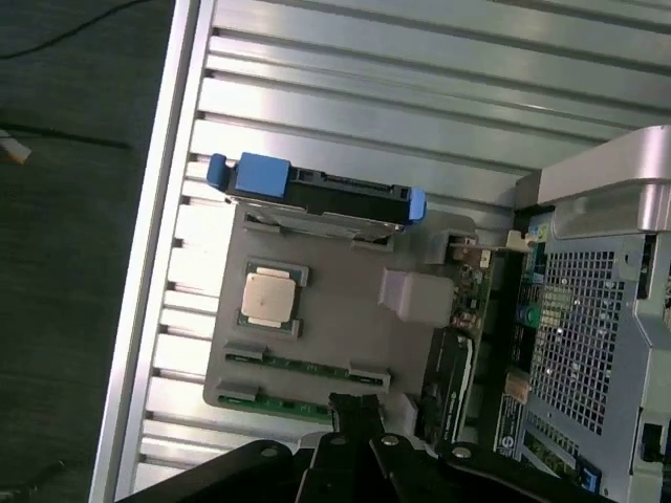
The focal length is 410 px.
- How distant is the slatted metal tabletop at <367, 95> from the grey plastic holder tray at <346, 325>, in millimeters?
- Approximately 213 mm.
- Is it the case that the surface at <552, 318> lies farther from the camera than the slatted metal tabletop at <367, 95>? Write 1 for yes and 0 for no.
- 0
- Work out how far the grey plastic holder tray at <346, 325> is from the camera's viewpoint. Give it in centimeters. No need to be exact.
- Its depth is about 37 cm.
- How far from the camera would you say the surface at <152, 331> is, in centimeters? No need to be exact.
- Maybe 37 cm.
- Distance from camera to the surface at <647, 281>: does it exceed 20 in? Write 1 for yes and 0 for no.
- 0
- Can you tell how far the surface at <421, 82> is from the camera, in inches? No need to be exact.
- Looks like 15 in.
